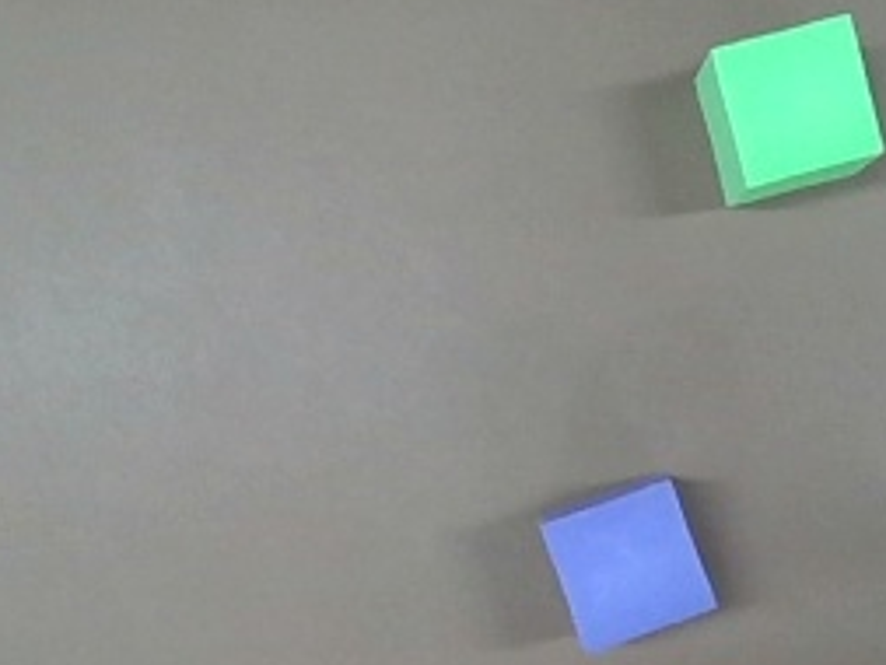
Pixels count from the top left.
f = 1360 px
Q: How wide is the green cube where the fingers would close on it (mm)? No need to be exact. Answer in JSON.
A: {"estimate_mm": 68}
Q: what is distance of the loose purple block to the camera
Measure in mm. No need to be exact. Answer in JSON.
A: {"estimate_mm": 581}
Q: Test: the loose purple block width greater than 90 mm? Answer in JSON.
A: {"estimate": false}
Q: camera to the green cube distance pls
Measure in mm. No need to be exact. Answer in JSON.
A: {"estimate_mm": 569}
